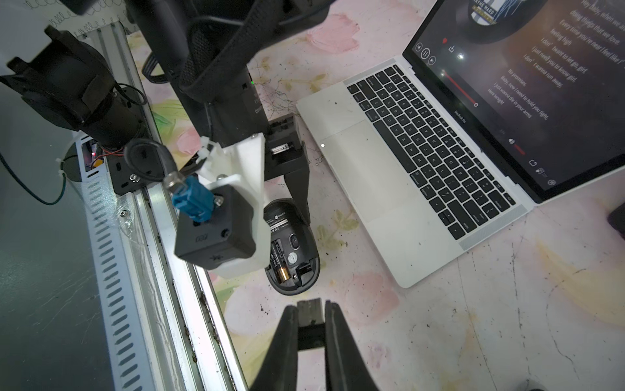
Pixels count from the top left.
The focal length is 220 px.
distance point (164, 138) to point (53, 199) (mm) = 177
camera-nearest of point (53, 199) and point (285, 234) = point (285, 234)
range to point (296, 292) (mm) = 225
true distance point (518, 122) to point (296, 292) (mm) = 347
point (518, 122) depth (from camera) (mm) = 287
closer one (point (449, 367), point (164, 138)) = point (449, 367)
